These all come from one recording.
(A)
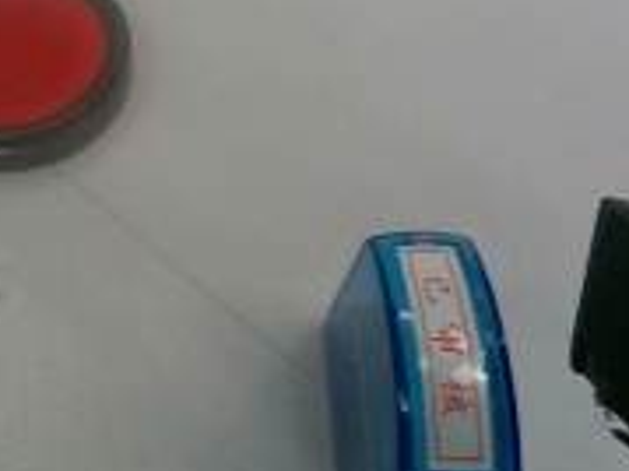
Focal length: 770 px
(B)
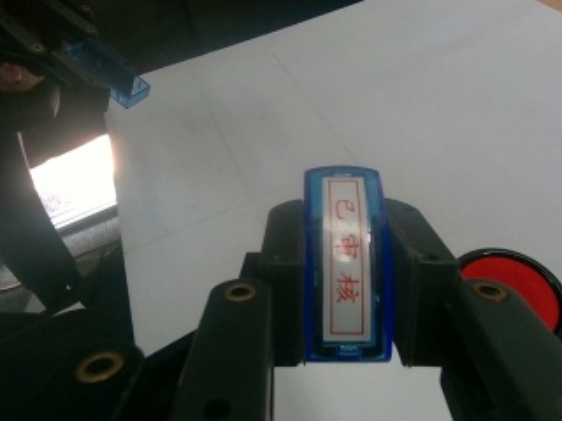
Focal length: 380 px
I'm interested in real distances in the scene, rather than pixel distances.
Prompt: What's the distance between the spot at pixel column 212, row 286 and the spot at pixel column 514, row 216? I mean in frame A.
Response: 3.2 in

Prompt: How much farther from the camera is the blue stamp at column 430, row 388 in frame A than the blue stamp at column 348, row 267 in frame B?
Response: 1.7 in

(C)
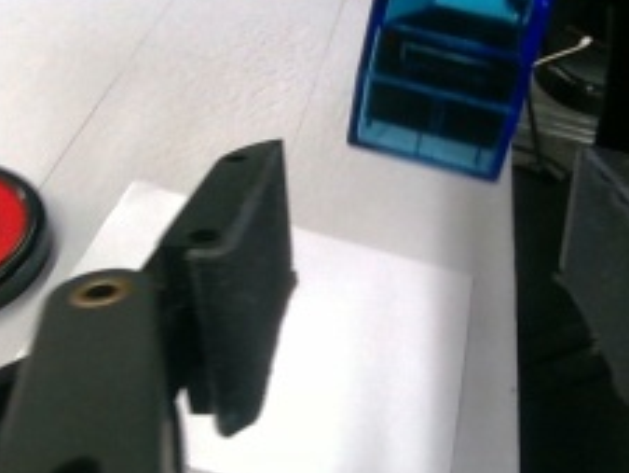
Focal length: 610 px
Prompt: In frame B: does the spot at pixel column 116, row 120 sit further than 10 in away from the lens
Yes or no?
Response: yes

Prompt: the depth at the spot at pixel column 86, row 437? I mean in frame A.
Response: 6.9 in

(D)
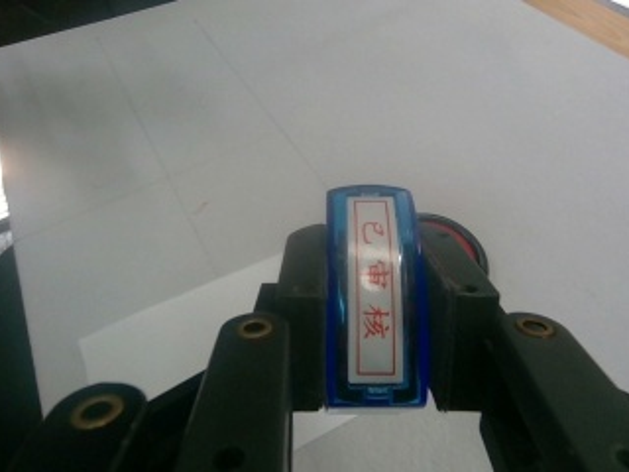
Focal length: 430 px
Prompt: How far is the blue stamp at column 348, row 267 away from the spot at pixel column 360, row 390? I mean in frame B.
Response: 6.1 in

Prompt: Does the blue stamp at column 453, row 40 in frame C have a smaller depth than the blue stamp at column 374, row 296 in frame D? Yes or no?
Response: no

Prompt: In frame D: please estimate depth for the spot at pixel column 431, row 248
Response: 3.5 in

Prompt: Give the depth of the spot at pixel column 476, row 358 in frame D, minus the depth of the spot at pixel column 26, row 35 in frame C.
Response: -9.6 in

